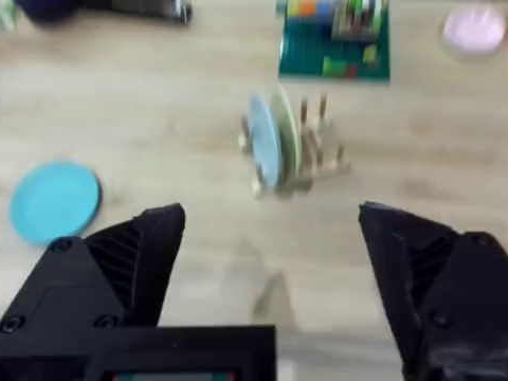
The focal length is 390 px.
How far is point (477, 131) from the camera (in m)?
0.516
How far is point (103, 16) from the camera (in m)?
0.631
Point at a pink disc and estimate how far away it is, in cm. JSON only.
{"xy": [474, 26], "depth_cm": 57.1}
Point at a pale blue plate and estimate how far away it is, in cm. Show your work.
Pixel: (56, 195)
Endpoints: (10, 214), (98, 188)
Size in the image = √((98 − 10)² + (214 − 188)²) = 92 px
Real size ≈ 11.6 cm
Depth = focal length × real size ÷ size in the image = 390 × 11.6 ÷ 92 = 49.2 cm
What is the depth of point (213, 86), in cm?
56.5
